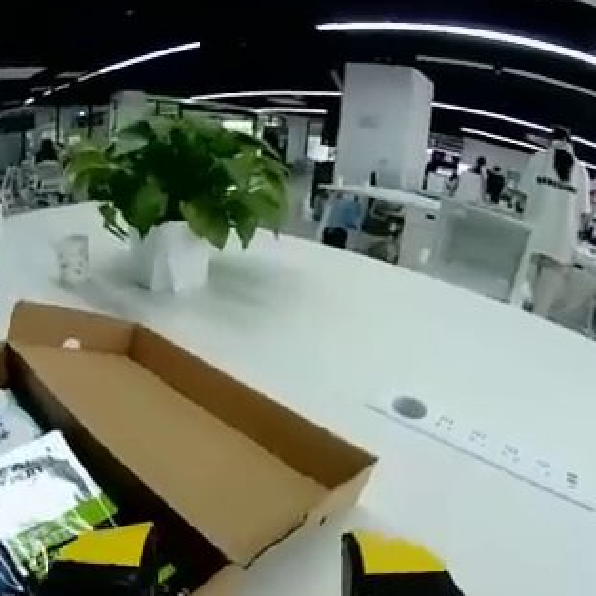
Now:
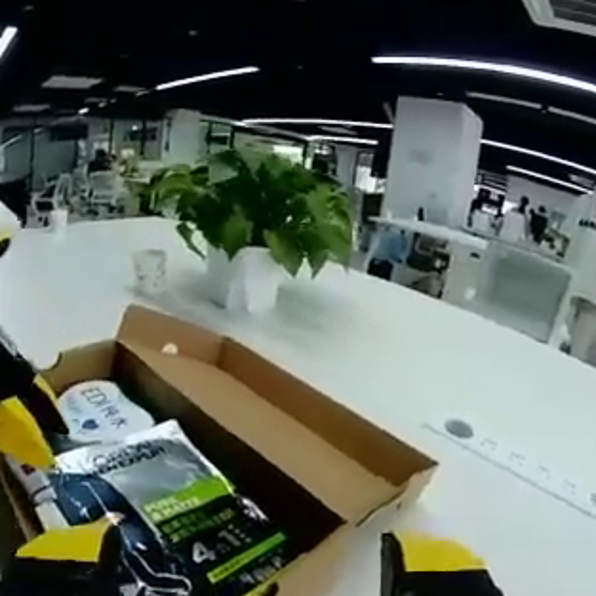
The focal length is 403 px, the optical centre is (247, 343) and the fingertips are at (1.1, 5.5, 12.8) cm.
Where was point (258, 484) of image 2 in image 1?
[145, 505]
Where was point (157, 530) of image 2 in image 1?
[23, 568]
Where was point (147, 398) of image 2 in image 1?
[35, 406]
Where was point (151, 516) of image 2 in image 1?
[18, 552]
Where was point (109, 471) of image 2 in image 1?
out of view
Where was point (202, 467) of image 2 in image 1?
[83, 486]
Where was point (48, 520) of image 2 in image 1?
out of view
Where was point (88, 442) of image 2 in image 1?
out of view
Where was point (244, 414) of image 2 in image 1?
[150, 414]
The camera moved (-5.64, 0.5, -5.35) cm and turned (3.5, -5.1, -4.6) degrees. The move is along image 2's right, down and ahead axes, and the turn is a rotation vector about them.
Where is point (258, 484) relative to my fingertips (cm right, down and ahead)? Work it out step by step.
Match in image 1: (145, 505)
Lens distortion: too large to triangulate
Depth ≈ 25.9 cm
Right of the camera ≈ 0.7 cm
Down from the camera ≈ 9.5 cm
Offset = (right, down, depth) - fingertips = (0.7, 9.5, 25.9) - (1.1, 5.5, 12.8) = (-0.4, 4.0, 13.1) cm
If I closed now, would that point be between the fingertips? no
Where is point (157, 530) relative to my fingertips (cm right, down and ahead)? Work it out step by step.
Match in image 1: (23, 568)
Lens distortion: too large to triangulate
Depth ≈ 21.6 cm
Right of the camera ≈ -5.3 cm
Down from the camera ≈ 11.1 cm
Offset = (right, down, depth) - fingertips = (-5.3, 11.1, 21.6) - (1.1, 5.5, 12.8) = (-6.4, 5.6, 8.8) cm
If I closed now, would that point be between the fingertips? no
